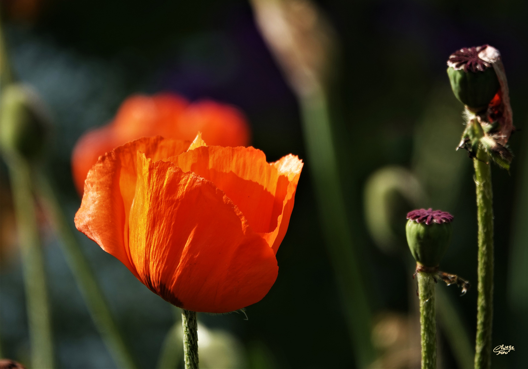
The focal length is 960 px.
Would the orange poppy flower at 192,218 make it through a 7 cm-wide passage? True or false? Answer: false
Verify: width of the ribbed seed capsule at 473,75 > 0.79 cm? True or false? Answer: true
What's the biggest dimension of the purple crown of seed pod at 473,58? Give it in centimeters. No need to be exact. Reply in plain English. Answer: A ruler laid along the purple crown of seed pod at 473,58 would read about 2 cm.
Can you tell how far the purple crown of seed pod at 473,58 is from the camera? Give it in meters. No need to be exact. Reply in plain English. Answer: From the lens, the purple crown of seed pod at 473,58 is about 0.40 m away.
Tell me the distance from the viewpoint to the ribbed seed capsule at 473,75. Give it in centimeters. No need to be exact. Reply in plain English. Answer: In this image, the depth of the ribbed seed capsule at 473,75 is roughly 39 cm.
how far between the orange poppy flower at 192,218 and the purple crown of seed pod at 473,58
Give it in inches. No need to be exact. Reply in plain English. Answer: The Euclidean distance from the orange poppy flower at 192,218 to the purple crown of seed pod at 473,58 measures 5 in.
